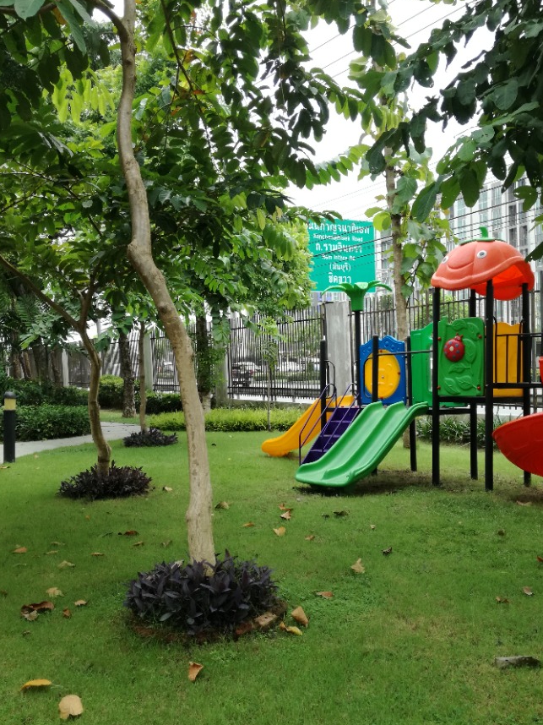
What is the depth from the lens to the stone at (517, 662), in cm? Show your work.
Opposite edges: (494, 663), (541, 662)
Real size parallel to the image plane ≈ 22.8 cm
Size in the image = √((541 − 494)² + (663 − 662)²) = 47 px
Focal length ≈ 660 px
Distance = focal length × real size ÷ size in the image = 660 × 22.8 ÷ 47 = 320.2 cm
